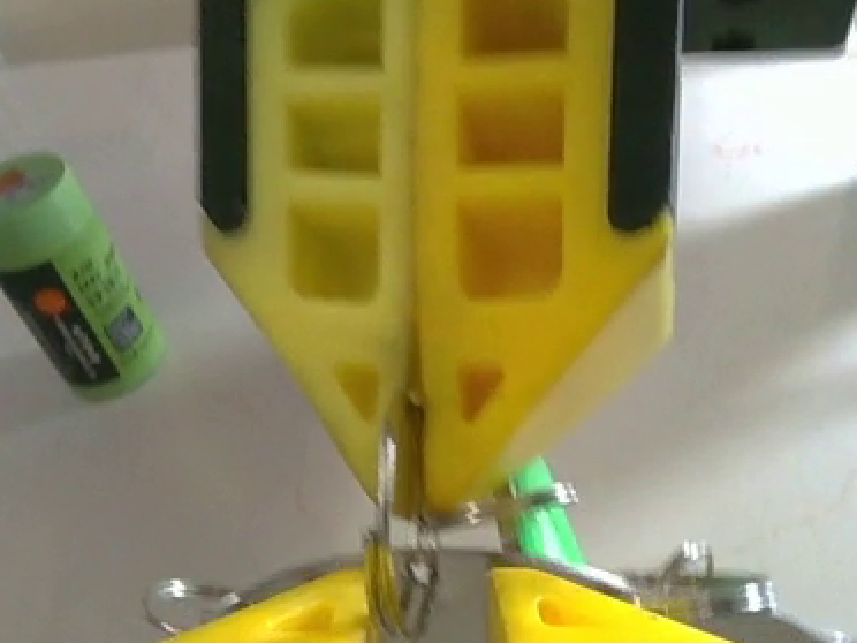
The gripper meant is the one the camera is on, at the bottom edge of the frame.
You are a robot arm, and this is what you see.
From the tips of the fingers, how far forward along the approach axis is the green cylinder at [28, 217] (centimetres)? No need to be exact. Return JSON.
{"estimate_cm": 26}
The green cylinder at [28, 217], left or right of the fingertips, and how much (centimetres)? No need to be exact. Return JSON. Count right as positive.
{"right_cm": -16}
